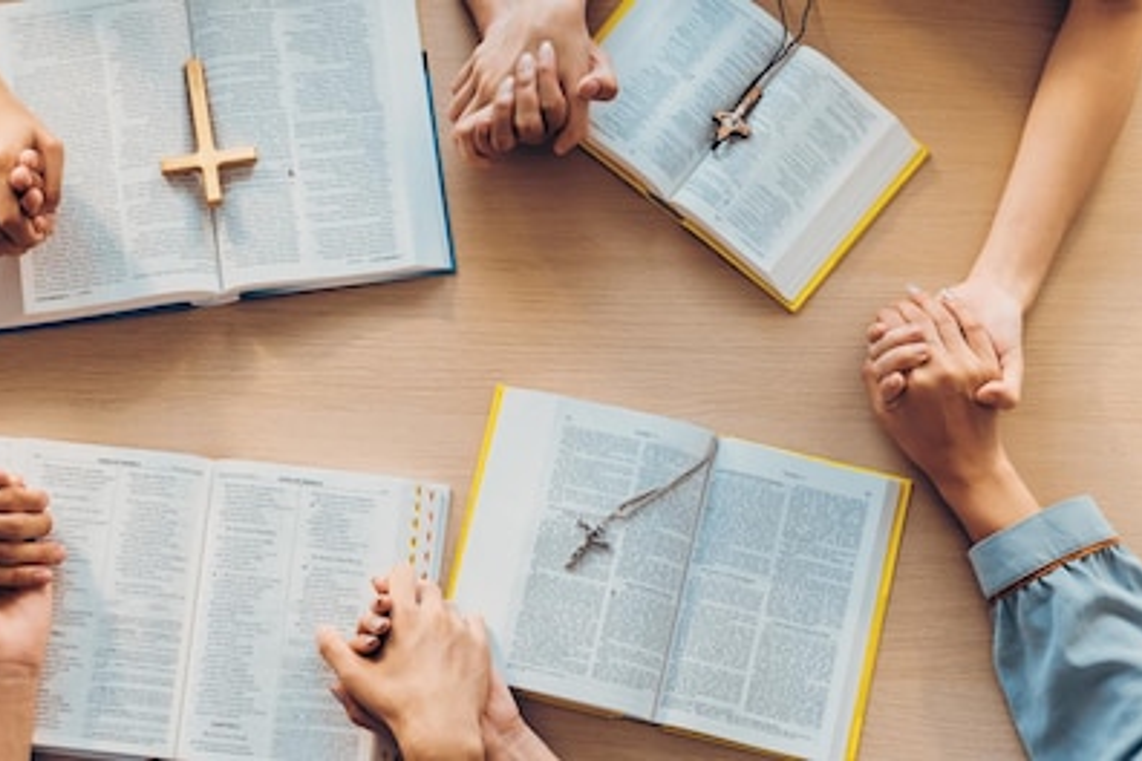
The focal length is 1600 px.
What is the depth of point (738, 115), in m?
1.38
